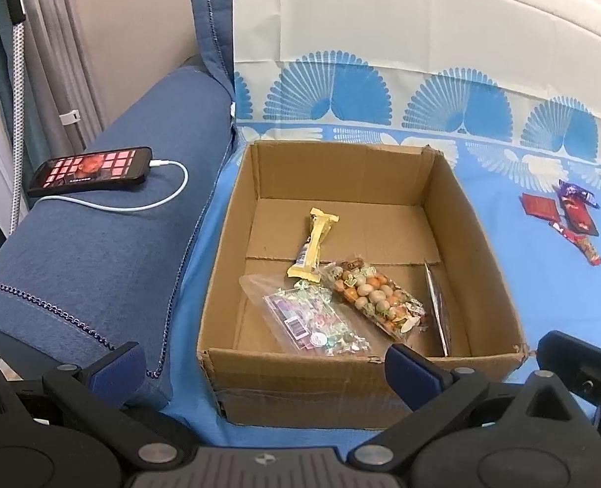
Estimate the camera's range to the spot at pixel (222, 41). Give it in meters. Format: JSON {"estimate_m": 0.661}
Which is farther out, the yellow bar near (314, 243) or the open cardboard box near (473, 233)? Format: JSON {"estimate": "yellow bar"}
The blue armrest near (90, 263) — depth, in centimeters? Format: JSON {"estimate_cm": 31.2}
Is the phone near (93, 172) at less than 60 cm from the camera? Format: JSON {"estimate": true}
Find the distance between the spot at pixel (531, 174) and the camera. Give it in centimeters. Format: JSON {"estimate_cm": 68.0}
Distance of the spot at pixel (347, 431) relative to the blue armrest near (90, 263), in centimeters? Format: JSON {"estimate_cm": 30.7}
